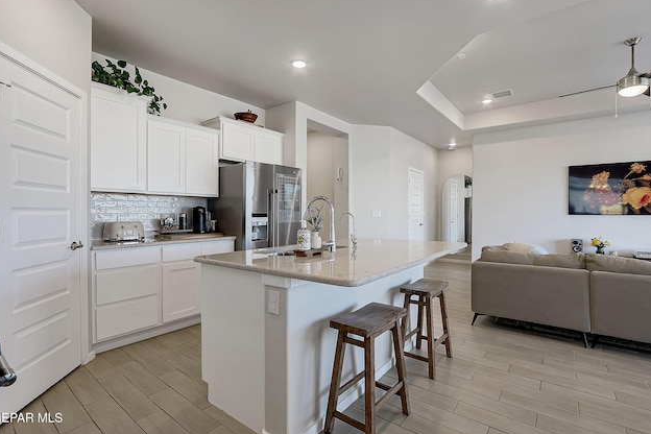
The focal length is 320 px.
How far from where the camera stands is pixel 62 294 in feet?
7.45

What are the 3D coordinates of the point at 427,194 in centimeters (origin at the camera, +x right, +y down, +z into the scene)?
(237, -53, 746)

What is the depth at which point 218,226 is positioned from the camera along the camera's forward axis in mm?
3890

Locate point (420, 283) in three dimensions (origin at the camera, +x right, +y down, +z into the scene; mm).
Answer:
(790, 548, 2649)

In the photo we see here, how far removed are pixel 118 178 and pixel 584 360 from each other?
14.2 feet

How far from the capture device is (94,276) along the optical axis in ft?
8.51

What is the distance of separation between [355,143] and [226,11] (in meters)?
3.44

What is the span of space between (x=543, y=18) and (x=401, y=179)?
136 inches

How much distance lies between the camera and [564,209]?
5.30m

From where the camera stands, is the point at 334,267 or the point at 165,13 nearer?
the point at 334,267

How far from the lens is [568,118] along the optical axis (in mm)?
5124

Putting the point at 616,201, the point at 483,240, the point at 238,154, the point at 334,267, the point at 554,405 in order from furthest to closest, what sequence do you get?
the point at 483,240 > the point at 616,201 > the point at 238,154 > the point at 554,405 > the point at 334,267

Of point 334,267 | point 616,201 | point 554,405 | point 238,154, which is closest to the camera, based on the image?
point 334,267

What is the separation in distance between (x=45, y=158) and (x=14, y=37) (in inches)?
28.0

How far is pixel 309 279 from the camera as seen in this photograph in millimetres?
1423

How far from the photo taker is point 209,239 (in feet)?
11.2

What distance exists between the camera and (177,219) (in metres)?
3.75

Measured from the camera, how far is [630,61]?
145 inches

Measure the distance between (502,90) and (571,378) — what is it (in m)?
3.91

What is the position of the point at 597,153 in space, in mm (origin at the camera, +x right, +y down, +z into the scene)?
(4333, -1008, 5111)

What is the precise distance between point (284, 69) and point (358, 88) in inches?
39.3

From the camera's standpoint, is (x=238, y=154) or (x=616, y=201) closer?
(x=238, y=154)

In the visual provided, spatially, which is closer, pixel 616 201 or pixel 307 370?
pixel 307 370
